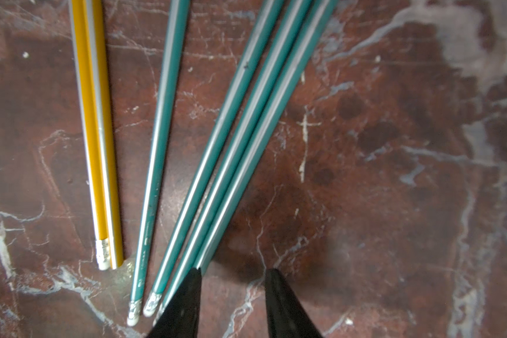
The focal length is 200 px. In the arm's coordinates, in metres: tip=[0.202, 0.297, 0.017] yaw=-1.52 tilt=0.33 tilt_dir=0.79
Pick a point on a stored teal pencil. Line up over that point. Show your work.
Stored teal pencil: at (269, 12)
Spot straight below the gripper: (238, 261)
Error right in the picture ≈ 0.012 m
Error up in the picture ≈ 0.107 m
Picture right, in the arm's axes = (cos(yaw), sin(yaw)) = (cos(-1.52), sin(-1.52)) = (0.051, -0.999)
Picture up, in the arm's axes = (-sin(yaw), cos(yaw)) = (0.999, 0.051)
Move = error right * picture right + error up * picture up = 0.012 * (0.051, -0.999) + 0.107 * (0.999, 0.051) = (0.108, -0.007) m
New position = tip + move = (0.202, 0.297) + (0.108, -0.007) = (0.310, 0.290) m
Length of the move = sqrt(0.108^2 + (-0.007)^2) = 0.108 m
Lined up already (within 0.02 m)? 0.108 >= 0.02, so no
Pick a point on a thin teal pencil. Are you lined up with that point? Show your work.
Thin teal pencil: at (277, 62)
Spot straight below the gripper: (238, 261)
Error right in the picture ≈ 0.016 m
Error up in the picture ≈ 0.089 m
Picture right, in the arm's axes = (cos(yaw), sin(yaw)) = (cos(-1.52), sin(-1.52)) = (0.051, -0.999)
Picture up, in the arm's axes = (-sin(yaw), cos(yaw)) = (0.999, 0.051)
Move = error right * picture right + error up * picture up = 0.016 * (0.051, -0.999) + 0.089 * (0.999, 0.051) = (0.090, -0.011) m
New position = tip + move = (0.202, 0.297) + (0.090, -0.011) = (0.292, 0.286) m
Length of the move = sqrt(0.090^2 + (-0.011)^2) = 0.091 m
Lined up (within 0.02 m)? 0.091 >= 0.02, so no
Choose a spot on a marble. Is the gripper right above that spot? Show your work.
Marble: at (378, 208)
Spot straight below the gripper: (238, 261)
Error right in the picture ≈ 0.062 m
Error up in the picture ≈ 0.035 m
Picture right, in the arm's axes = (cos(yaw), sin(yaw)) = (cos(-1.52), sin(-1.52)) = (0.051, -0.999)
Picture up, in the arm's axes = (-sin(yaw), cos(yaw)) = (0.999, 0.051)
Move = error right * picture right + error up * picture up = 0.062 * (0.051, -0.999) + 0.035 * (0.999, 0.051) = (0.038, -0.060) m
New position = tip + move = (0.202, 0.297) + (0.038, -0.060) = (0.240, 0.237) m
Length of the move = sqrt(0.038^2 + (-0.060)^2) = 0.071 m
Lined up (within 0.02 m)? 0.071 >= 0.02, so no
